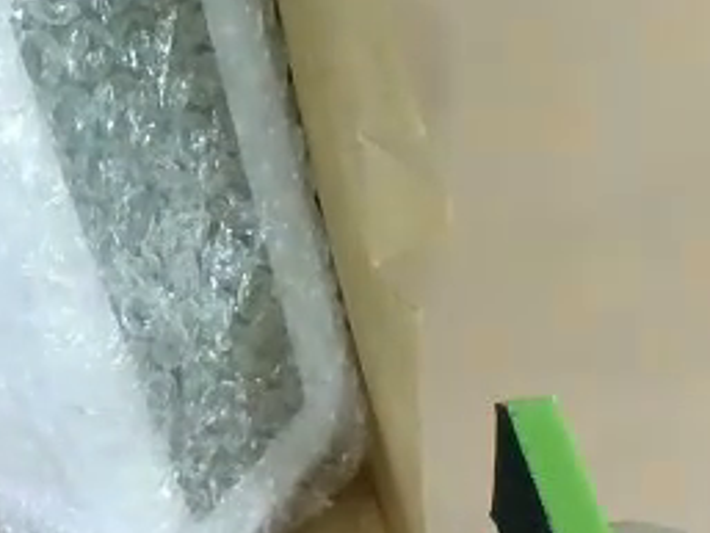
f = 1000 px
Query: Which one's further back, the surface at (145,109) or the surface at (639,263)?
a: the surface at (639,263) b: the surface at (145,109)
Result: a
Query: Which one's further back, the surface at (244,335) or the surface at (534,531)?
a: the surface at (534,531) b: the surface at (244,335)
Result: b
Query: Which one's further back, the surface at (611,153) or the surface at (407,515)?
a: the surface at (611,153) b: the surface at (407,515)
Result: a
